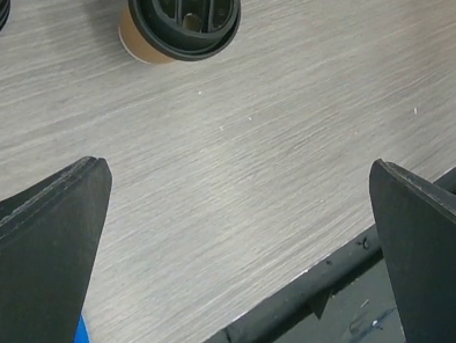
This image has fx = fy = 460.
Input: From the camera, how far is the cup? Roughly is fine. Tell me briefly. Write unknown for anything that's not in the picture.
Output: 33 centimetres.
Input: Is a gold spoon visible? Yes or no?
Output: No
